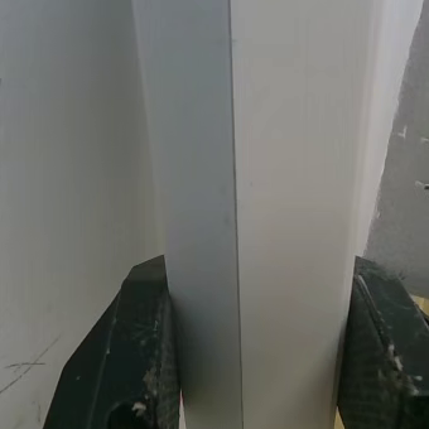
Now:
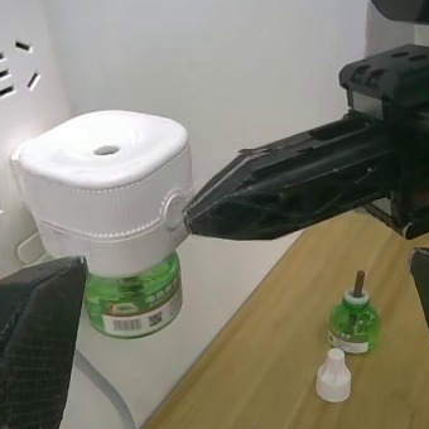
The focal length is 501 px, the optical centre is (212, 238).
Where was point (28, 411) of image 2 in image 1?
on the gripper
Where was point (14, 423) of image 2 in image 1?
on the gripper
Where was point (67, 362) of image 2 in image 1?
on the gripper
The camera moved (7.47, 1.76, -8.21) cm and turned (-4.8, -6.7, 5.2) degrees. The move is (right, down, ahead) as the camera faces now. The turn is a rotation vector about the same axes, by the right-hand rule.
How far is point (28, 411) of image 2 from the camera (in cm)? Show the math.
In image 1: it moves with the camera, so can't triangulate
Estimated depth ≈ 7.2 cm
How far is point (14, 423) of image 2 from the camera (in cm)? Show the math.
In image 1: it moves with the camera, so can't triangulate
Estimated depth ≈ 6.8 cm
